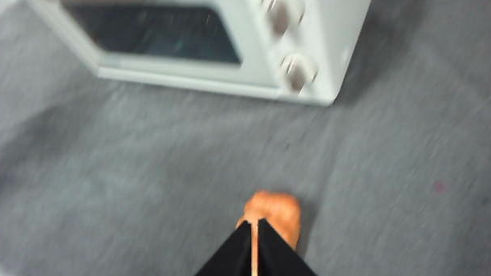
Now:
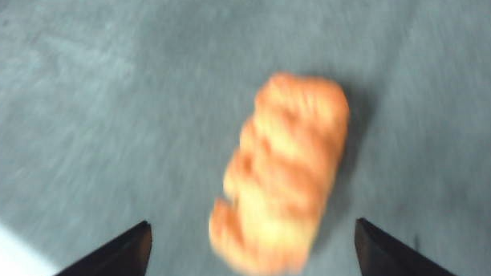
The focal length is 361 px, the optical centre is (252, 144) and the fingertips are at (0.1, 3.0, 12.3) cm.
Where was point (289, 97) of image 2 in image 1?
[265, 204]
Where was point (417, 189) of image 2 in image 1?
[344, 260]
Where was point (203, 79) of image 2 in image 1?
[209, 197]
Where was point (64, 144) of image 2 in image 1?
[106, 241]
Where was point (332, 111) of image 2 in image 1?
[291, 211]
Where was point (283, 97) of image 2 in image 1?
[262, 204]
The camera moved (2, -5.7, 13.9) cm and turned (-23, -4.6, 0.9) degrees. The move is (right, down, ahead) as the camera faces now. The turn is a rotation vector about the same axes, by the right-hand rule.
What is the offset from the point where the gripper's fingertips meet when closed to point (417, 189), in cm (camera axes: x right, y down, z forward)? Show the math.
Same point in image 1: (344, 260)
Lens distortion: small
Corrected for the turn = (344, 260) rotated by (23, 4.6, -0.9) degrees = (372, 110)
Shift in y = 110 − 189 = -79 px
Pixels from centre = 110 − 144 = -34 px
Depth = (focal length × move down − pixels from centre × move ahead) ÷ shift = (361 × (-5.7) − (-34) × 13.9) ÷ (-79) = (-2057.7 − (-472.6)) ÷ (-79) = -1585.1 ÷ (-79) = 20.1 cm
Right of the camera = (x − centre x) × depth ÷ focal length = (417 − 252) × 20.1 ÷ 361 = 9.2 cm
Down from the camera = (y − centre y) × depth ÷ focal length = (189 − 144) × 20.1 ÷ 361 = 2.5 cm
From the fingertips = (right, down, depth) − fingertips = (9.2, 2.5, 20.1) − (0.1, 3.0, 12.3) = (9.1, -0.5, 7.8) cm
Between the fingers? no
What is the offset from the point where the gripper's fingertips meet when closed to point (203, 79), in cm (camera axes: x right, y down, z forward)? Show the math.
Same point in image 1: (209, 197)
Lens distortion: small
Corrected for the turn = (209, 197) rotated by (23, 4.6, -0.9) degrees = (238, 50)
Shift in x = 238 − 203 = 35 px
Pixels from centre = 238 − 252 = -14 px
Depth = (focal length × move right − pixels from centre × move ahead) ÷ shift = (361 × 2 − (-14) × 13.9) ÷ 35 = (722 − (-194.6)) ÷ 35 = 916.6 ÷ 35 = 26.2 cm
Right of the camera = (x − centre x) × depth ÷ focal length = (203 − 252) × 26.2 ÷ 361 = -3.6 cm
Down from the camera = (y − centre y) × depth ÷ focal length = (79 − 144) × 26.2 ÷ 361 = -4.7 cm
From the fingertips = (right, down, depth) − fingertips = (-3.6, -4.7, 26.2) − (0.1, 3.0, 12.3) = (-3.7, -7.7, 13.9) cm
Between the fingers? no
